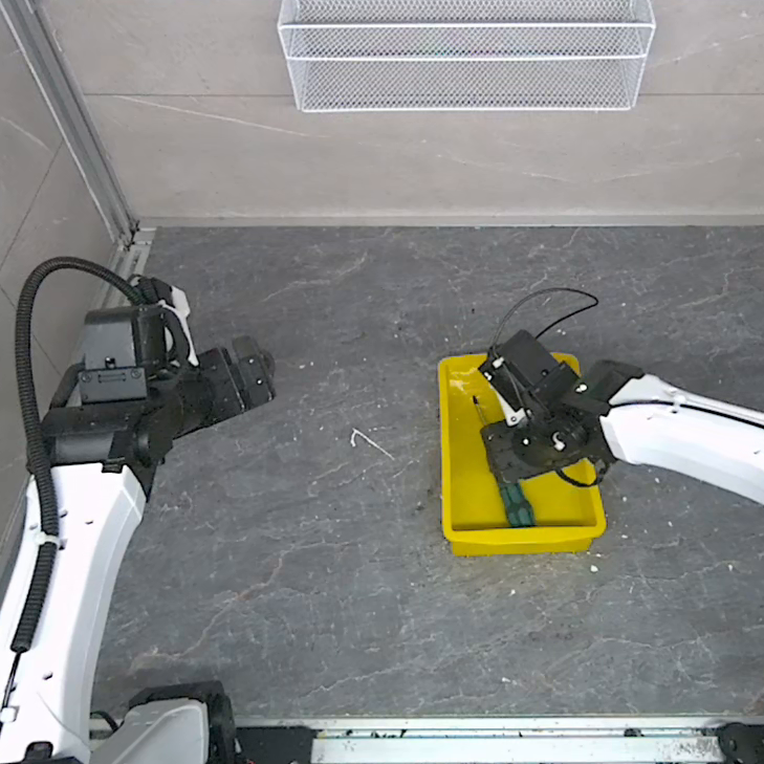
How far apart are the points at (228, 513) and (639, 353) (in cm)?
58.1
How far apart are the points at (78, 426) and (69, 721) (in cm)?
19.5
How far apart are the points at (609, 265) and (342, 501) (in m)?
0.54
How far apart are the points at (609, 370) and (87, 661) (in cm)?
44.7
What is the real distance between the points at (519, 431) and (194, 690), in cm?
38.0
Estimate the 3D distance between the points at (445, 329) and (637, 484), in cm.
33.9
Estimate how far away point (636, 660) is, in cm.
81.7
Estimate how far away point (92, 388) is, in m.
0.58
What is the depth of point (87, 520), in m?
0.48
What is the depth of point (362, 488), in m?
0.94
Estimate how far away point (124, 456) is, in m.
0.52
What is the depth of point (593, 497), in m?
0.86
